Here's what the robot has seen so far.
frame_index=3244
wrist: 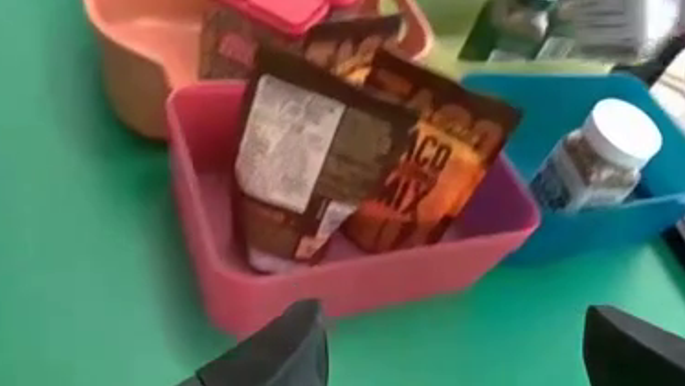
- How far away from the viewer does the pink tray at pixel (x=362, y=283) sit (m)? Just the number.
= 0.299
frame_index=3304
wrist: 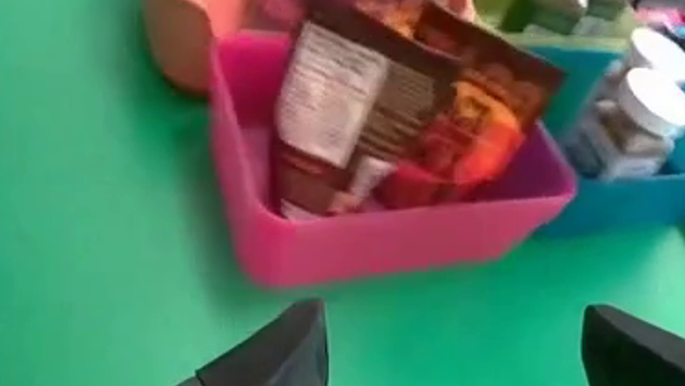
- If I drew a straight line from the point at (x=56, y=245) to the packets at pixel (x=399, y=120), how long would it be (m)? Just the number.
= 0.173
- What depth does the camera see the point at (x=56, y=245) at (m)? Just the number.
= 0.295
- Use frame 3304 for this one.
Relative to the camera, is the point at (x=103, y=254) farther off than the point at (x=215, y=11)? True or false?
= false
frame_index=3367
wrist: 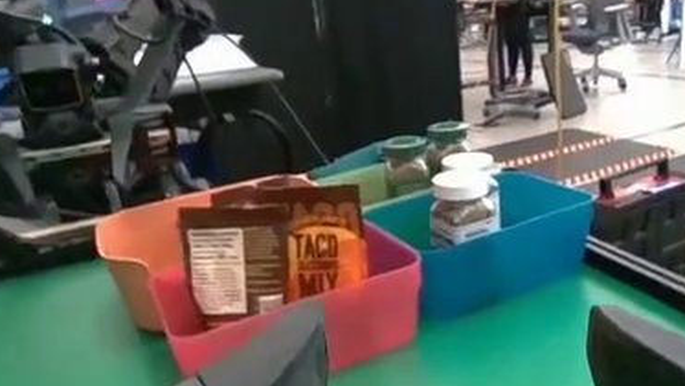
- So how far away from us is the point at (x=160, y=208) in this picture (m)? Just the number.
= 0.617
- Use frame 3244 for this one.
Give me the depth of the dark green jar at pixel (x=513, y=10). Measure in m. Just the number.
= 0.437
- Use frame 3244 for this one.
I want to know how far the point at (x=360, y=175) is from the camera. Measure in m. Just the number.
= 0.296
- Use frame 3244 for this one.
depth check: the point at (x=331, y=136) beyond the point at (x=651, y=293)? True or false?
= false
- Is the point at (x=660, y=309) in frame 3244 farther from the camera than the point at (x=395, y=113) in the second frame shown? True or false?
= true
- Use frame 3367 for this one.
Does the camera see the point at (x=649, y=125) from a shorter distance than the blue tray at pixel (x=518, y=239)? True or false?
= false
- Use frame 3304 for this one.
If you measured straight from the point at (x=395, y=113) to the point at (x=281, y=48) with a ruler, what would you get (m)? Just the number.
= 0.084
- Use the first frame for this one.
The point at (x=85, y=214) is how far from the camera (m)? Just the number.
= 0.336
